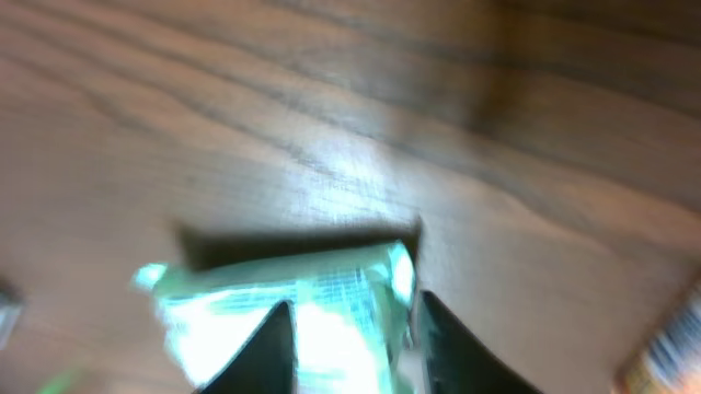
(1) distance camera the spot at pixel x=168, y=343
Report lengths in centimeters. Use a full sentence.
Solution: Seen from the camera, the spot at pixel x=168, y=343 lies at a depth of 22.5 centimeters.
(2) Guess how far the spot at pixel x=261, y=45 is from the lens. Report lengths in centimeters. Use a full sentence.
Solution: The camera is separated from the spot at pixel x=261, y=45 by 12.2 centimeters.
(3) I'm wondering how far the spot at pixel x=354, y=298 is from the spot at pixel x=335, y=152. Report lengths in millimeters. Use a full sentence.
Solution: The 3D distance between the spot at pixel x=335, y=152 and the spot at pixel x=354, y=298 comes to 56 millimeters.
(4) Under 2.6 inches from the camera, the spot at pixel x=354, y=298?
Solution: Nope.
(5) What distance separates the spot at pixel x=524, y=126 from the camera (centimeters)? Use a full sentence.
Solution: The camera is separated from the spot at pixel x=524, y=126 by 11.3 centimeters.
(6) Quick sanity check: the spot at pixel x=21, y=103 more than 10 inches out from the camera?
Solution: Nope.
